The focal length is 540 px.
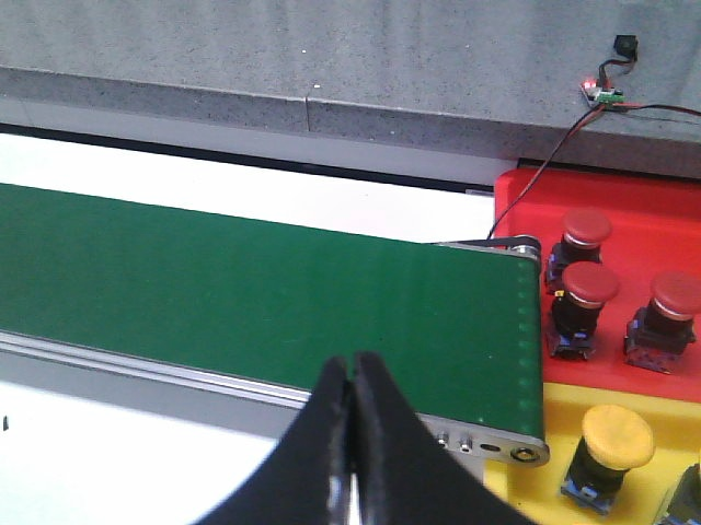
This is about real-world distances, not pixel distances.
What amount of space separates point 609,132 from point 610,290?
186 mm

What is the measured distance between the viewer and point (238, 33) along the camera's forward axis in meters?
0.666

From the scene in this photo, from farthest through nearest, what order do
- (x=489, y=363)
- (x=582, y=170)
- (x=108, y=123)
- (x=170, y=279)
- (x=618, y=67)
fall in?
(x=108, y=123) → (x=618, y=67) → (x=582, y=170) → (x=170, y=279) → (x=489, y=363)

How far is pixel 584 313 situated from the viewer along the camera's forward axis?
0.391 meters

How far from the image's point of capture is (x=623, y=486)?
35.5 centimetres

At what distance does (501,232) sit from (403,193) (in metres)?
0.131

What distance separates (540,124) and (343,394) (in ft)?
1.549

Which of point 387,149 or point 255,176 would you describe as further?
point 255,176

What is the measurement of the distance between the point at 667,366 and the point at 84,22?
74.8 centimetres

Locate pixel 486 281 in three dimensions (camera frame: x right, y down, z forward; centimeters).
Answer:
(10.2, 2.3, 39.5)

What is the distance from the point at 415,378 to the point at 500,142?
286 millimetres

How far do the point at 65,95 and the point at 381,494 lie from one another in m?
0.674

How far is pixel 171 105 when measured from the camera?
591 millimetres

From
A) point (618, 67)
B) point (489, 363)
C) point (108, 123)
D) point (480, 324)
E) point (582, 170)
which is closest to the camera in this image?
point (489, 363)

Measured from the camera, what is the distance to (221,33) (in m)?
0.666

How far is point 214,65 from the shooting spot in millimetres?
604

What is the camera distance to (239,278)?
403mm

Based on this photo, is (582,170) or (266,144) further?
(266,144)

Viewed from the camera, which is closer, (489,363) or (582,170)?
(489,363)

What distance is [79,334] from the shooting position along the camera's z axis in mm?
369

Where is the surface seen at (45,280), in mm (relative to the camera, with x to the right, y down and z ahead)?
(-225, 23, 406)

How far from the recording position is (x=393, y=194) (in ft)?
1.928

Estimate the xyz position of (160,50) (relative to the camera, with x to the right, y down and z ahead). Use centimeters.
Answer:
(-21.7, -23.2, 63.3)
